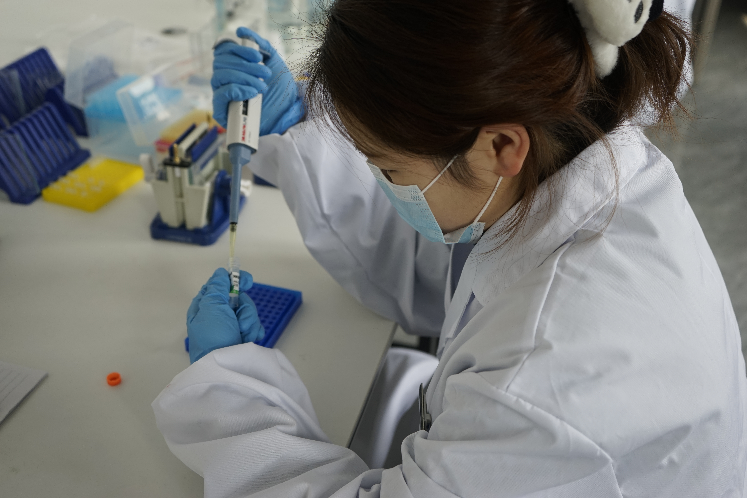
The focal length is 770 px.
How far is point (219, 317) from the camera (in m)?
0.725
